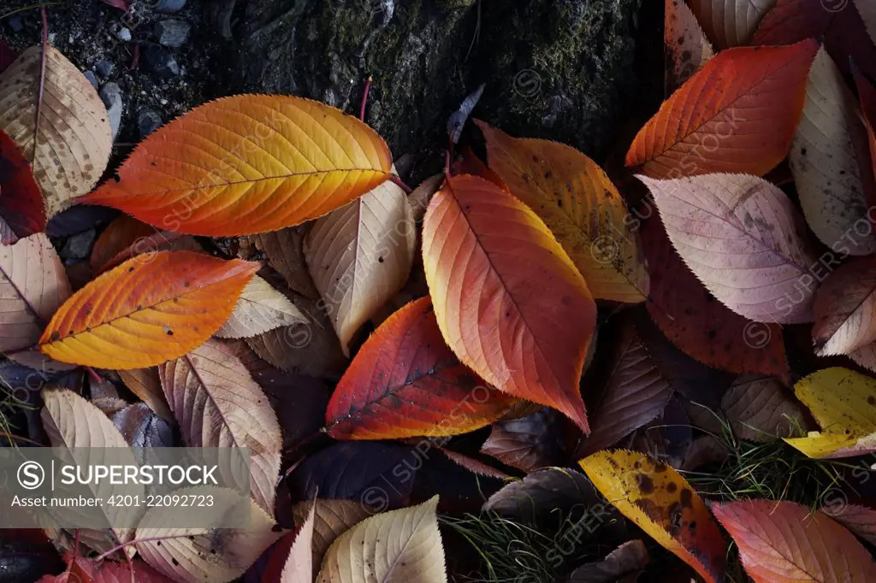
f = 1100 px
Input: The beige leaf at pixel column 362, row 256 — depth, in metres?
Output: Roughly 0.352 metres
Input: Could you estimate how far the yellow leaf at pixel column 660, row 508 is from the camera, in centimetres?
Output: Roughly 35.0 centimetres
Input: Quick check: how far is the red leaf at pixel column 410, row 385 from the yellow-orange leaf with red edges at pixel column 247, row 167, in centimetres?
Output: Roughly 8.6 centimetres
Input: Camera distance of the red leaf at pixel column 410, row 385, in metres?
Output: Roughly 0.353 metres
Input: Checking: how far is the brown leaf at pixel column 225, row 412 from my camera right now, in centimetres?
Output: Roughly 36.0 centimetres
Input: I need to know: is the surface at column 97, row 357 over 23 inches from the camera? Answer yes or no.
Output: No
